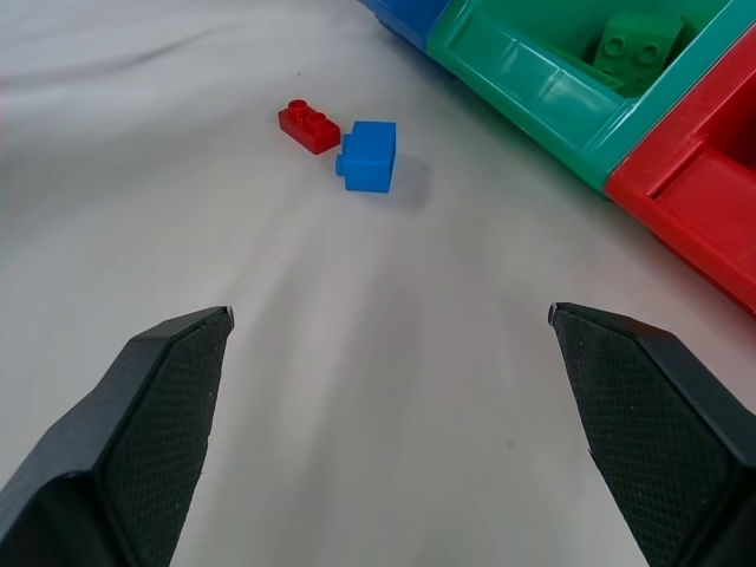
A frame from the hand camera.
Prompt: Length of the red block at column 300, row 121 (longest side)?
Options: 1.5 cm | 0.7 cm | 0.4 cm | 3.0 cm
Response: 3.0 cm

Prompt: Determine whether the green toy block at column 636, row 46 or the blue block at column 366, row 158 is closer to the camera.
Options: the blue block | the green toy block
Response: the blue block

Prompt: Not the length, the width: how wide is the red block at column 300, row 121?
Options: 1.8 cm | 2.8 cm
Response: 1.8 cm

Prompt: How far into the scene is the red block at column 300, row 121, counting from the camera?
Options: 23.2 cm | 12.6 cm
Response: 23.2 cm

